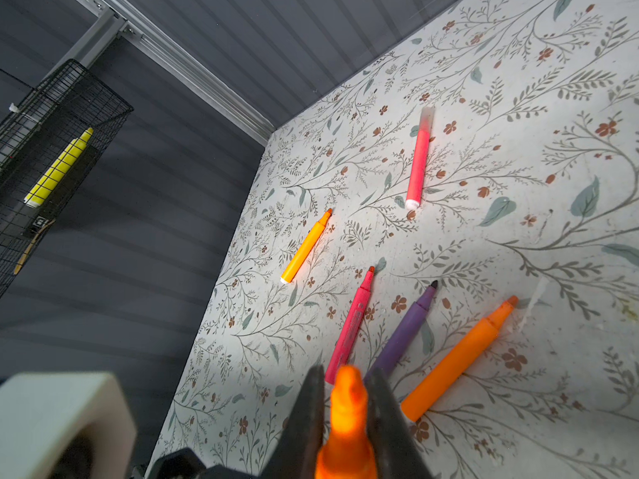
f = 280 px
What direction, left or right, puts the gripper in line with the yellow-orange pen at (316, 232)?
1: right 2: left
2
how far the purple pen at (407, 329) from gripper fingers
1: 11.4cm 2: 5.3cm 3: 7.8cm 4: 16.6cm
4
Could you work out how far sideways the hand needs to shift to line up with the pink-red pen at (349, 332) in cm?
right by 0.5cm
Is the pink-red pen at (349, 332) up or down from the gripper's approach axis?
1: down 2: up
1
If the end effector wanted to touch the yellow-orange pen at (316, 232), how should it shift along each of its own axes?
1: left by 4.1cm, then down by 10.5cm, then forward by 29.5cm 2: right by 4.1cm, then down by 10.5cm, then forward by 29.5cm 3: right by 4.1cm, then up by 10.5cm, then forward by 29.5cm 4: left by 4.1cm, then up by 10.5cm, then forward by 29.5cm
1
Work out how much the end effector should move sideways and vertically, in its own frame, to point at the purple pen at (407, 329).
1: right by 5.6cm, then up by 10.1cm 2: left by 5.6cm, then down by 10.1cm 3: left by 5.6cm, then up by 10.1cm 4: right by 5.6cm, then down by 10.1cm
4
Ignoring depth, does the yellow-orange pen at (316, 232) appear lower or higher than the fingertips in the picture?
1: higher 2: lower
1
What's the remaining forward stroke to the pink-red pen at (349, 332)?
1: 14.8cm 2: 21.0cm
1
